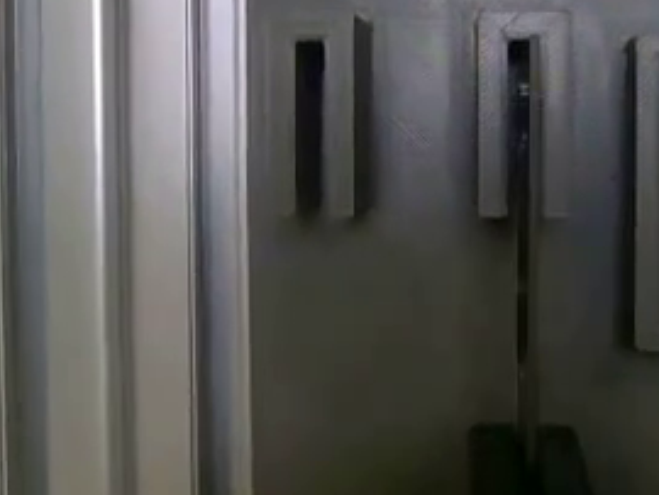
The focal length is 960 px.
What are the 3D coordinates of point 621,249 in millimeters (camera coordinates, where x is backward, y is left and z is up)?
(-178, -55, -1)

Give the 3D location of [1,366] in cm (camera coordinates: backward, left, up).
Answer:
(-20.8, 6.6, -2.4)

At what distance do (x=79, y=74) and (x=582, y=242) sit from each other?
0.346ft

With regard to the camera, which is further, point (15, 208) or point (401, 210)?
point (15, 208)

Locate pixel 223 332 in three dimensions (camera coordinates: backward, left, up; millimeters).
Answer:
(-202, 21, -17)

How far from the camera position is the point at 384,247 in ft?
0.61

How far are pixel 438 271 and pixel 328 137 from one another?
3.8cm

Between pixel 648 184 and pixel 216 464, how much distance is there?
0.10 m

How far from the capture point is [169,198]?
0.20m

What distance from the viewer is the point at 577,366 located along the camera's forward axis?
182 mm

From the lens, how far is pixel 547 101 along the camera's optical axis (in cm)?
15.6

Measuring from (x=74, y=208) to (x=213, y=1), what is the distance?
0.05 metres

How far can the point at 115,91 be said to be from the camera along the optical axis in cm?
19.9

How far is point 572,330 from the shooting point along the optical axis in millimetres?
181

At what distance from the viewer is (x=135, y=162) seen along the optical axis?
0.20 metres

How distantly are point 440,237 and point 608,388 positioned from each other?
4.3cm

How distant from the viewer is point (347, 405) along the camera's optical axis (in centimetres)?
18.9

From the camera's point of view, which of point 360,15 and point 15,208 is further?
point 15,208

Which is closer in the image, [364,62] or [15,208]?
[364,62]

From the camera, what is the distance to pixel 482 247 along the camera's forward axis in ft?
0.60

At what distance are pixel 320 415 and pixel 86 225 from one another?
0.06 metres
